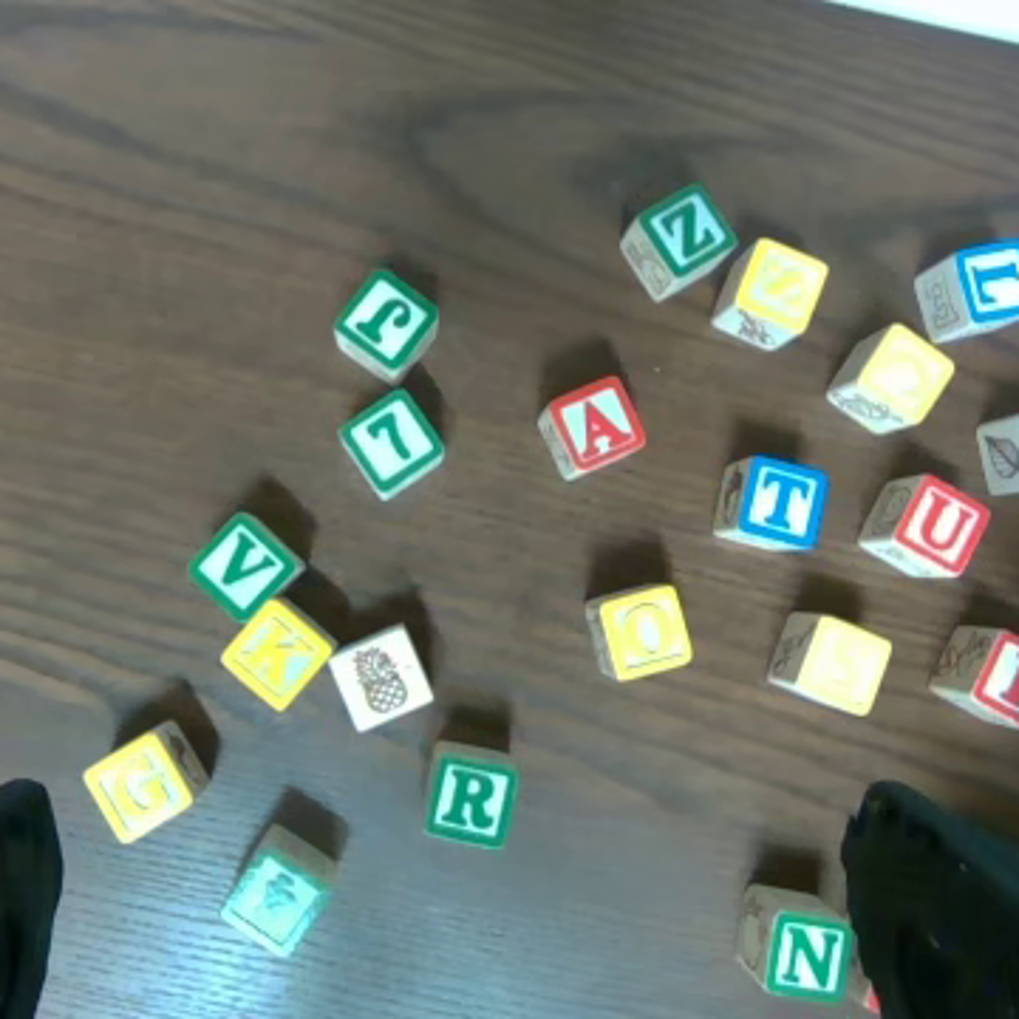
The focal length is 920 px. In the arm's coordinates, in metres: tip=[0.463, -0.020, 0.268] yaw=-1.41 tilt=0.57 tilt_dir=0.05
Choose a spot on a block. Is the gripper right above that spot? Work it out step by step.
Block: pixel (895, 372)
Spot straight below the gripper: (394, 674)
Error right in the image ~ 0.192 m
Error up in the image ~ 0.117 m
Image right, in the arm's axes = (cos(yaw), sin(yaw)) = (cos(-1.41), sin(-1.41)) = (0.160, -0.987)
Image up, in the arm's axes = (-sin(yaw), cos(yaw)) = (0.987, 0.160)
Move = error right * image right + error up * image up = 0.192 * (0.160, -0.987) + 0.117 * (0.987, 0.160) = (0.146, -0.171) m
New position = tip + move = (0.463, -0.020) + (0.146, -0.171) = (0.609, -0.191) m
Length of the move = sqrt(0.146**2 + (-0.171)**2) = 0.225 m
Lined up (within 0.02 m)? 0.225 >= 0.02, so no
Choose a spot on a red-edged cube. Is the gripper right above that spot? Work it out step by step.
Red-edged cube: pixel (593, 434)
Spot straight below the gripper: (394, 674)
Error right in the image ~ 0.074 m
Error up in the image ~ 0.089 m
Image right, in the arm's axes = (cos(yaw), sin(yaw)) = (cos(-1.41), sin(-1.41)) = (0.160, -0.987)
Image up, in the arm's axes = (-sin(yaw), cos(yaw)) = (0.987, 0.160)
Move = error right * image right + error up * image up = 0.074 * (0.160, -0.987) + 0.089 * (0.987, 0.160) = (0.100, -0.059) m
New position = tip + move = (0.463, -0.020) + (0.100, -0.059) = (0.563, -0.079) m
Length of the move = sqrt(0.100**2 + (-0.059)**2) = 0.116 m
Lined up (within 0.02 m)? 0.116 >= 0.02, so no
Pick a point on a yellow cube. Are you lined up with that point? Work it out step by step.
Yellow cube: pixel (278, 652)
Spot straight below the gripper: (394, 674)
Error right in the image ~ -0.041 m
Error up in the image ~ 0.007 m
Image right, in the arm's axes = (cos(yaw), sin(yaw)) = (cos(-1.41), sin(-1.41)) = (0.160, -0.987)
Image up, in the arm's axes = (-sin(yaw), cos(yaw)) = (0.987, 0.160)
Move = error right * image right + error up * image up = -0.041 * (0.160, -0.987) + 0.007 * (0.987, 0.160) = (0.000, 0.042) m
New position = tip + move = (0.463, -0.020) + (0.000, 0.042) = (0.463, 0.022) m
Length of the move = sqrt(0.000**2 + 0.042**2) = 0.042 m
Lined up (within 0.02 m)? 0.042 >= 0.02, so no
